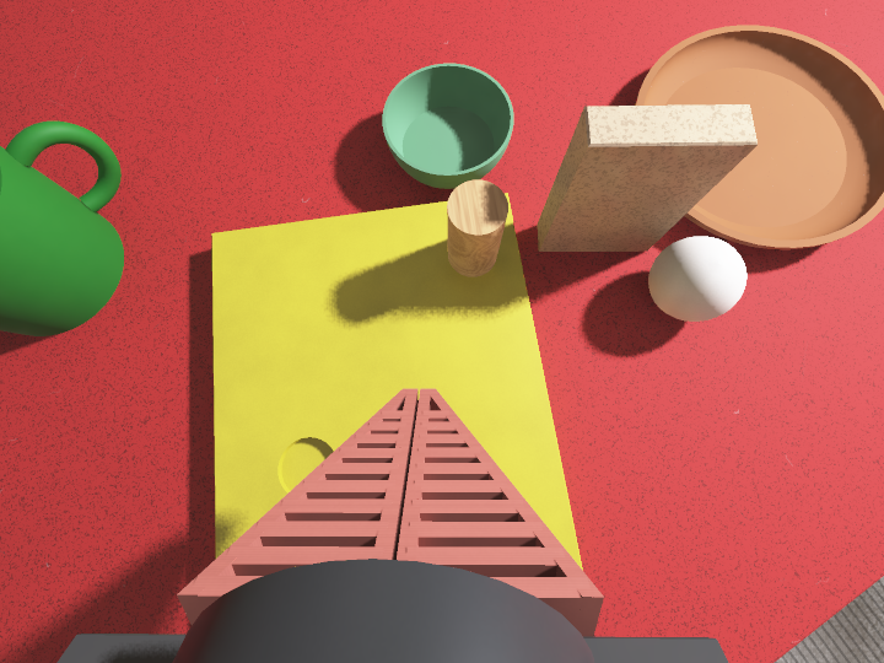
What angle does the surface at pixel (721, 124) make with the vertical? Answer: 90 deg
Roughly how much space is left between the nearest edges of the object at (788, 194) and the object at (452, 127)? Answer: 7.1 cm
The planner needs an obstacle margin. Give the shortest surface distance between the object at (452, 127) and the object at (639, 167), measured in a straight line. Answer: 3.6 cm
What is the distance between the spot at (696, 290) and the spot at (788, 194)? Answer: 11.0 cm
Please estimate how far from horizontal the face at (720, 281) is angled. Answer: 24 deg
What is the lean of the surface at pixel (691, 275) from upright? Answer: 54 deg
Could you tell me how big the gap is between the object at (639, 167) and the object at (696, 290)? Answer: 0.6 cm
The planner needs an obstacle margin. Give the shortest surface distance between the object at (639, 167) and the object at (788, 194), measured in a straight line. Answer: 1.0 cm
